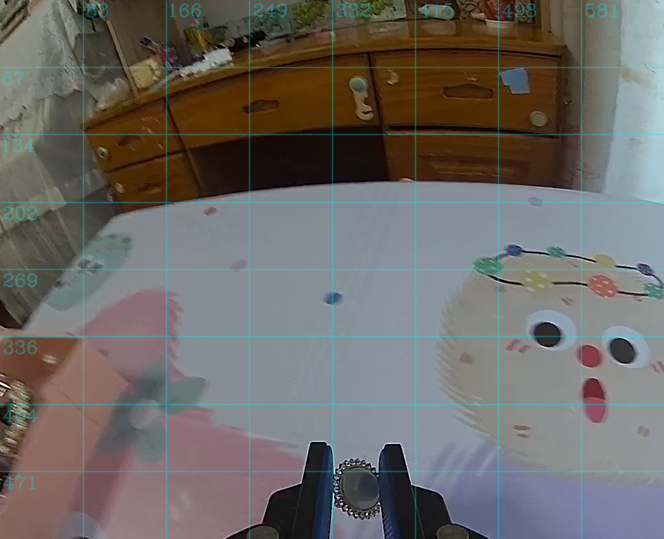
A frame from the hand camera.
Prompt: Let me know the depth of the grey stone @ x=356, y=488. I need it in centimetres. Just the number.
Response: 11.1

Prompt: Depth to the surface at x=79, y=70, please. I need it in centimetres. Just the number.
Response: 100.9

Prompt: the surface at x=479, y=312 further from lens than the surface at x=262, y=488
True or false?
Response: true

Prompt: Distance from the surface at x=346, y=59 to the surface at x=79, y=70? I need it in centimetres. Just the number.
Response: 91.1

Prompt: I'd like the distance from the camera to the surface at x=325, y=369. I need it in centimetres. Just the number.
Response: 21.4

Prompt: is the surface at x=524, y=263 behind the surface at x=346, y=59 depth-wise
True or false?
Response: false

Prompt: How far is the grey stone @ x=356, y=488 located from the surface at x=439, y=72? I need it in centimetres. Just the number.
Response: 73.0

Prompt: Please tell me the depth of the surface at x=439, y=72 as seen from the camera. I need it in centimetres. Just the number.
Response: 66.9

